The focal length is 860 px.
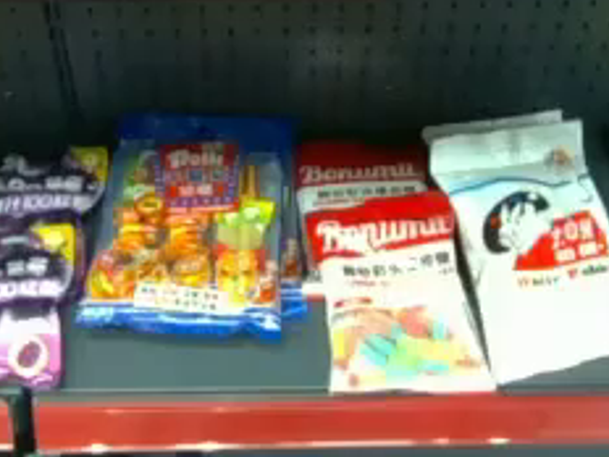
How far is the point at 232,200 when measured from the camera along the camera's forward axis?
2.442 ft

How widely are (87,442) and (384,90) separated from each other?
414 millimetres

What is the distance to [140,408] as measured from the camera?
0.654 metres

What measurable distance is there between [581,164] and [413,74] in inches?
6.74

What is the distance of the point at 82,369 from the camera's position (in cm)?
66.6

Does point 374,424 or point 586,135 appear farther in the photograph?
point 586,135

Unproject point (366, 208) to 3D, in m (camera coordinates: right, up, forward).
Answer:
(0.051, 0.017, 0.736)

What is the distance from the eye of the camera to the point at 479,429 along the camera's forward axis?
0.689 m

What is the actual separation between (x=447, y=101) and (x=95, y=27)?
1.113ft

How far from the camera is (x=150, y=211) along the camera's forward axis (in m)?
0.739

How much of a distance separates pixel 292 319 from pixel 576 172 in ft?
0.925

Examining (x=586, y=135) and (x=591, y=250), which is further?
(x=586, y=135)

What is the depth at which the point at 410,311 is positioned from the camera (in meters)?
0.686

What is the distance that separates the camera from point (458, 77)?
0.814m

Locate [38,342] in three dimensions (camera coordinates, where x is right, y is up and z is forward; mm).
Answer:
(-209, -89, 664)

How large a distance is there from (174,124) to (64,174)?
0.114m

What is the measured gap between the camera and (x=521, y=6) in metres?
0.759

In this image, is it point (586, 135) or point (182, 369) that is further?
point (586, 135)

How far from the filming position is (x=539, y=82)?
823 millimetres

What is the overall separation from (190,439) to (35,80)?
0.368 meters

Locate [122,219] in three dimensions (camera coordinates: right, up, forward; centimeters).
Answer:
(-15.9, 0.8, 73.3)
